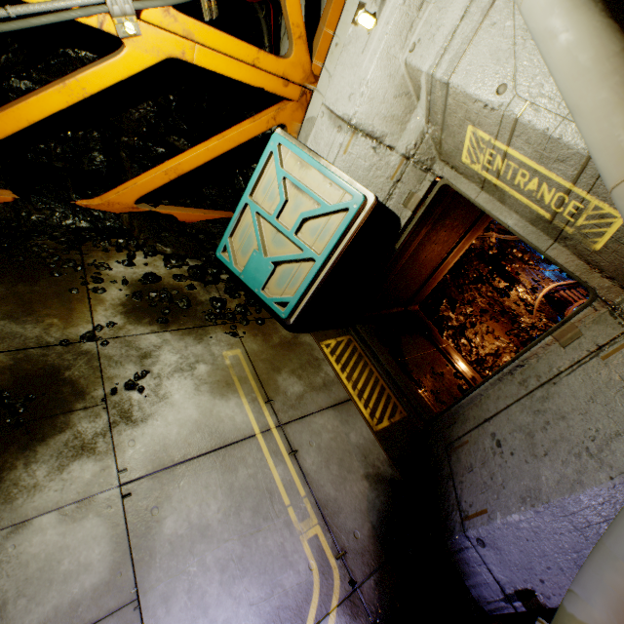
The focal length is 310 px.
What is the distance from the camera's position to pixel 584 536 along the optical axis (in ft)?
7.25

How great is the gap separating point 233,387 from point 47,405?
5.27ft

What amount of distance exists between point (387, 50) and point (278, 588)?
493 centimetres

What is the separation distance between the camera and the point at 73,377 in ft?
9.50

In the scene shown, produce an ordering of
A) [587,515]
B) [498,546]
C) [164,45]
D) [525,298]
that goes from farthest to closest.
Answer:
[525,298]
[164,45]
[498,546]
[587,515]

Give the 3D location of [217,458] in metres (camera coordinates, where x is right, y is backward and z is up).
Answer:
(-0.87, -2.90, -1.36)

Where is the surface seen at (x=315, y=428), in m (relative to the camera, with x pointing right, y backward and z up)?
(0.04, -3.52, -1.31)

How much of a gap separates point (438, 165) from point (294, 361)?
287cm

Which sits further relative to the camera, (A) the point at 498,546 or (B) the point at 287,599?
(A) the point at 498,546

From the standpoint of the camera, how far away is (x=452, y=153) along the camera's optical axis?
3.22 m

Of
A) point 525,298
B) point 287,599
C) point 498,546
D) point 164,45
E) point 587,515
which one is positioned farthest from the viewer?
point 525,298

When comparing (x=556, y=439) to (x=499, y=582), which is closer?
(x=556, y=439)

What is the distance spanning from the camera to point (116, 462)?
2.58m

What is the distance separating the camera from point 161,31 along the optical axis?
3.37m

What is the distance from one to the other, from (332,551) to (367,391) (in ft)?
6.05

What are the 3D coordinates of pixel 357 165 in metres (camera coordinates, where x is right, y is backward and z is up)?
(0.55, -3.78, 1.78)

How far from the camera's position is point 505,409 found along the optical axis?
3021 mm

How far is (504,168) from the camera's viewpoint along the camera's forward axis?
108 inches

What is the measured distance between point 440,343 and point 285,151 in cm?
397

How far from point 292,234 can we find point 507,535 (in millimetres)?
3688

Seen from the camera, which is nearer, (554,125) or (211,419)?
(554,125)

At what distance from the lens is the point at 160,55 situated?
3.50 metres

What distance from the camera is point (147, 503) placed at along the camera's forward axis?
2467 millimetres
